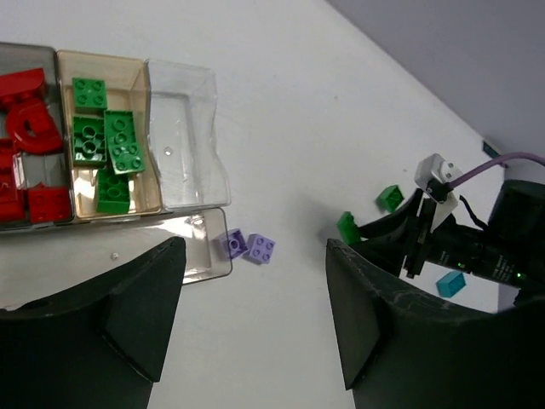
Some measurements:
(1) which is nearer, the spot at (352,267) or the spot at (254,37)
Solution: The spot at (352,267) is the nearer one.
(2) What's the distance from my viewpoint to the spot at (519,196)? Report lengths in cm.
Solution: 34.7 cm from the camera.
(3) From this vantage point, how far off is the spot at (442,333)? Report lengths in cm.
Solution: Maybe 5.0 cm.
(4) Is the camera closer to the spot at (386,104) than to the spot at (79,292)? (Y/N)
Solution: N
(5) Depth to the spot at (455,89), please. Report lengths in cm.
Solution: Close to 71.7 cm.
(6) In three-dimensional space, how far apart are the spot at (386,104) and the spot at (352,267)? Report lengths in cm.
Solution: Approximately 62.0 cm.
